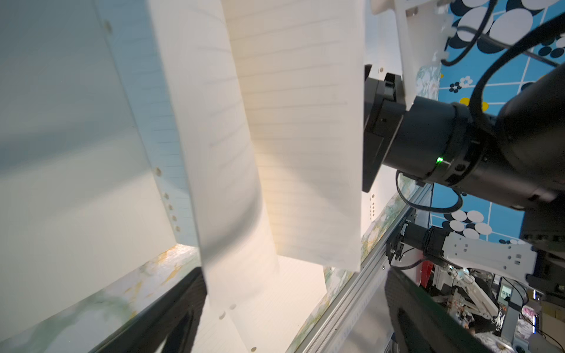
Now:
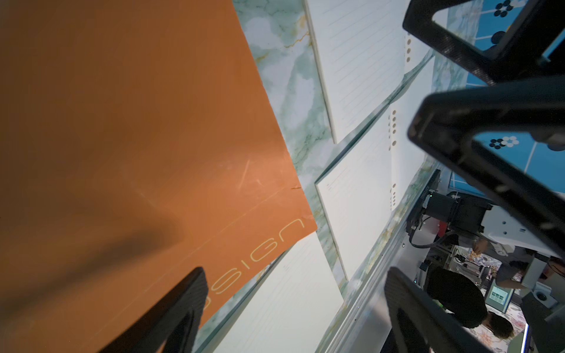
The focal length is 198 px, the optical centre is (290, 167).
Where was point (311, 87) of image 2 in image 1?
hidden
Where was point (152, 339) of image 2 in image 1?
on the gripper
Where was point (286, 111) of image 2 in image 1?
hidden
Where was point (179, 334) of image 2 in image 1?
on the gripper
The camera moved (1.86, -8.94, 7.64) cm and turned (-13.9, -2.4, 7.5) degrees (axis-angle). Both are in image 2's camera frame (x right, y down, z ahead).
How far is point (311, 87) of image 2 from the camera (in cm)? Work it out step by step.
Same point in image 1: hidden, so can't triangulate
Depth ≈ 15.9 cm
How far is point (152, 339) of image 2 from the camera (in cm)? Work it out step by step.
Same point in image 1: it moves with the camera, so can't triangulate
Depth ≈ 6.3 cm
